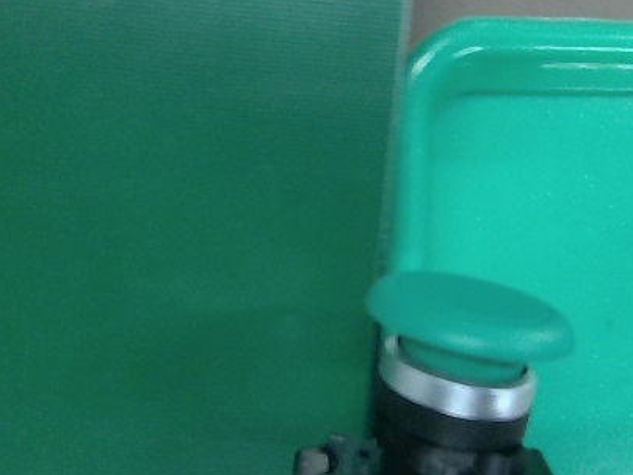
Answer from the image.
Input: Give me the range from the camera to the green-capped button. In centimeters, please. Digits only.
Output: 14.9
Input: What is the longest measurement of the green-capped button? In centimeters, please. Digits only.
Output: 4.4
